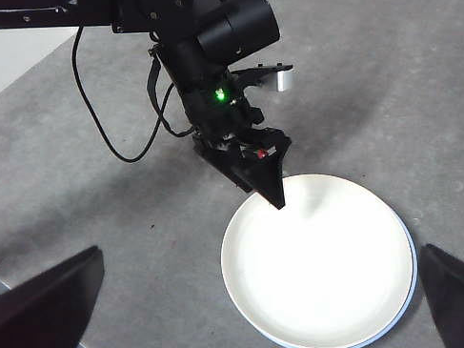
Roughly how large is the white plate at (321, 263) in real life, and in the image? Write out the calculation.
Real span ≈ 21.5 cm
Edge pixels: (243, 204), (395, 325)
Span in pixels = √((395 − 243)² + (325 − 204)²) = 194 px
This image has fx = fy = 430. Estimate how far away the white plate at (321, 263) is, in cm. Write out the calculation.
Distance = focal length × real span ÷ span in pixels = 430 × 21.5 ÷ 194 = 47.7 cm
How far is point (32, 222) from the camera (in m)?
0.595
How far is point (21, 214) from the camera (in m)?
0.608
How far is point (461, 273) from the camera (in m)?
0.102
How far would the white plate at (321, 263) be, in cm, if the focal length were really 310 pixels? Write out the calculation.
Distance = focal length × real span ÷ span in pixels = 310 × 21.5 ÷ 194 = 34.4 cm
